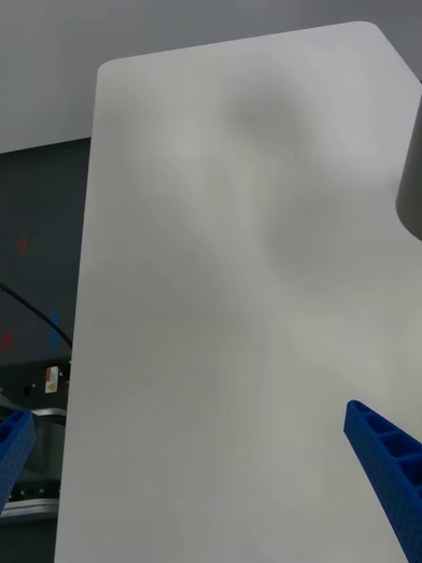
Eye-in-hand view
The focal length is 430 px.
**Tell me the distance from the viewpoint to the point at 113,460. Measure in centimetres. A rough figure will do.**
43

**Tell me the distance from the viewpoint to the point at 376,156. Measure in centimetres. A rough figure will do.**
68

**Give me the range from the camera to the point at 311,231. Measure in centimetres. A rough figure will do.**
60

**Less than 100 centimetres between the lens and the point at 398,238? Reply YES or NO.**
YES

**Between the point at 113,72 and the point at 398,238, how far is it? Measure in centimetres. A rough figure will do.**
68

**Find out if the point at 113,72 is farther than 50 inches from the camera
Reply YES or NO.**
NO

